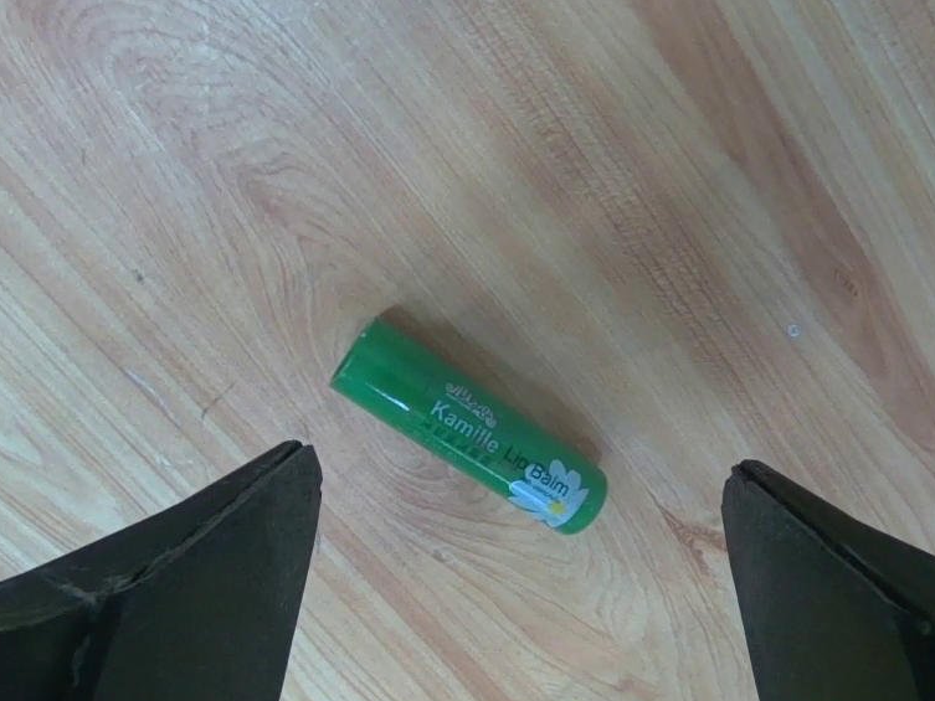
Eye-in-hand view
Is the gripper pointing at the green tube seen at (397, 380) tightly enough, meaning within 0.05 meters? Yes or no?

yes

Distance of the green tube from the lens? A rough figure will do.

0.17 meters

